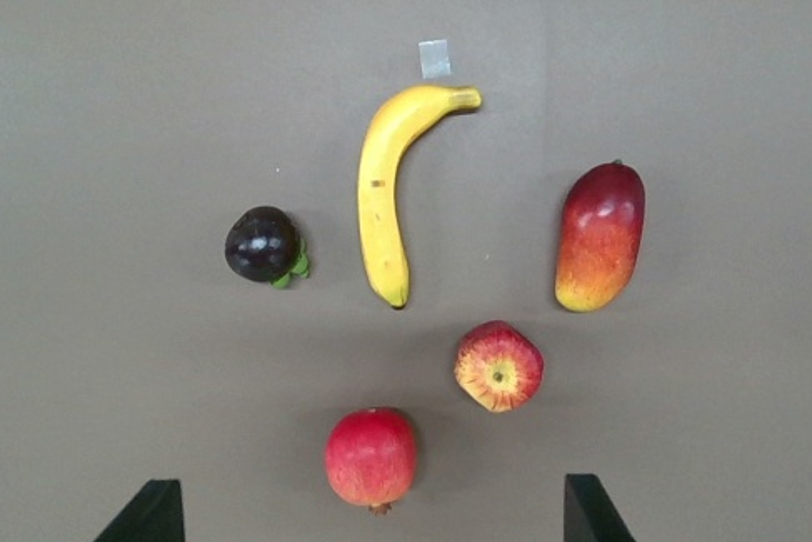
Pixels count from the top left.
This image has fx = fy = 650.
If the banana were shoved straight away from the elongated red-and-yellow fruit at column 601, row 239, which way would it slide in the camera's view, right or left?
left
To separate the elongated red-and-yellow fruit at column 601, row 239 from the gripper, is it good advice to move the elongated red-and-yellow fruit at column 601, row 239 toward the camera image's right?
yes
